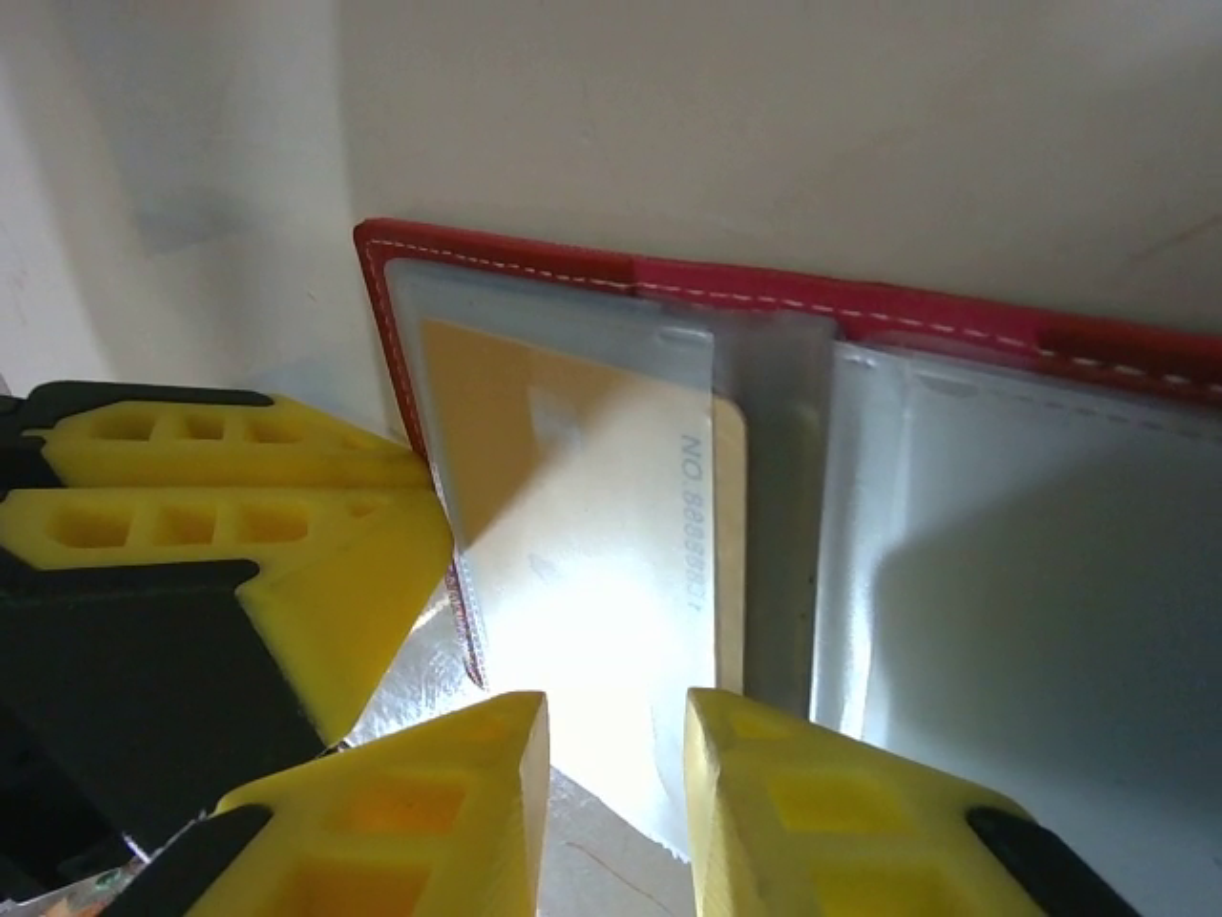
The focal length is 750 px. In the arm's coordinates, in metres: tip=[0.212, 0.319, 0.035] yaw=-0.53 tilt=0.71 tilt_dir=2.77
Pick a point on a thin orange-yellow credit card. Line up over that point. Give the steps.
Thin orange-yellow credit card: at (575, 497)
Where the gripper would land: (691, 655)
Error right in the picture ~ -0.021 m
Error up in the picture ~ 0.017 m
Picture right, in the arm's axes = (cos(yaw), sin(yaw)) = (cos(-0.53), sin(-0.53)) = (0.863, -0.506)
Picture up, in the arm's axes = (-sin(yaw), cos(yaw)) = (0.506, 0.863)
Move = error right * picture right + error up * picture up = -0.021 * (0.863, -0.506) + 0.017 * (0.506, 0.863) = (-0.010, 0.025) m
Goal = tip + move = (0.212, 0.319) + (-0.010, 0.025) = (0.202, 0.344) m
Length of the move = sqrt((-0.010)**2 + 0.025**2) = 0.027 m
Lined up to begin with (within 0.02 m)? 0.027 >= 0.02, so no
